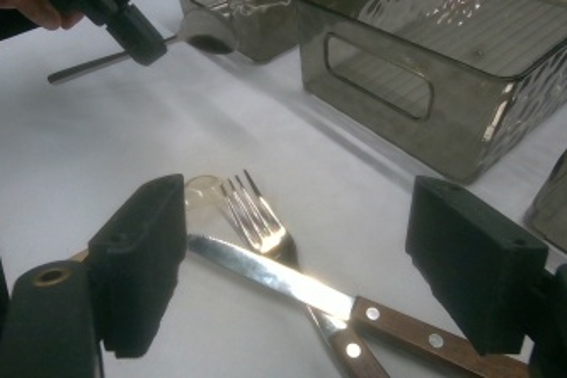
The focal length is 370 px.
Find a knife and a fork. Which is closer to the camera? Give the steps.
Knife: pixel (445, 348), depth: about 15.5 cm
Fork: pixel (268, 237), depth: about 21.3 cm
Depths: 15.5 < 21.3
Closer to the camera: knife
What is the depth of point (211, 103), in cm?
30.9
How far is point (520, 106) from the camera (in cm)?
18.9
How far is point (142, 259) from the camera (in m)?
0.068
